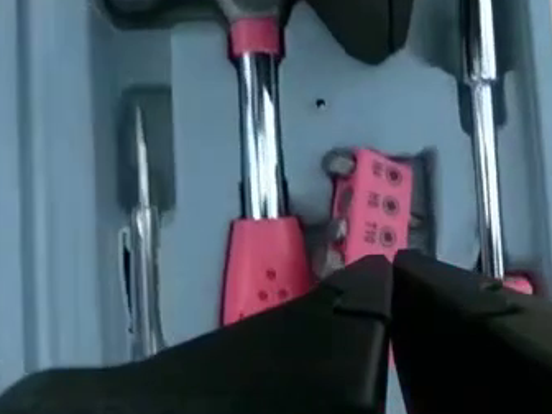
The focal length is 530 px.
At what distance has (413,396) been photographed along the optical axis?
8.5 centimetres

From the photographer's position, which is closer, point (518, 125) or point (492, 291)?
point (492, 291)

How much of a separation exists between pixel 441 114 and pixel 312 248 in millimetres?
46

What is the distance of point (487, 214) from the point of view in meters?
0.13

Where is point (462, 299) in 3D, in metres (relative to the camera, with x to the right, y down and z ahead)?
(0.025, 0.012, 0.070)

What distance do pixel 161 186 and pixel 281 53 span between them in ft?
0.14

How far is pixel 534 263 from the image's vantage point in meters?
0.12

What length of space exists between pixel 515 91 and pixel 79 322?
119 mm

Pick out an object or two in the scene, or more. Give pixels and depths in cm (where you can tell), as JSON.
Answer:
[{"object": "pink-handled hammer", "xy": [245, 133], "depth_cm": 12.9}, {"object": "bit holder", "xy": [372, 207]}]

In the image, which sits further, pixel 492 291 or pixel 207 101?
pixel 207 101

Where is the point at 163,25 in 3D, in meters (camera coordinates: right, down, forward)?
(-0.028, -0.046, 0.137)

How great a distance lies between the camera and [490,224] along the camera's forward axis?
0.13 m

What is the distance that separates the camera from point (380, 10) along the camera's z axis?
0.11 meters

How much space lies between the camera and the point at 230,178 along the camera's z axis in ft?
0.43

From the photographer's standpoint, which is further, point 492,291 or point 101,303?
point 101,303

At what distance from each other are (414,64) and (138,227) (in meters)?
0.08

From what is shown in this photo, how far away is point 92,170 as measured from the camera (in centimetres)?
13.1

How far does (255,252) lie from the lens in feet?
0.41
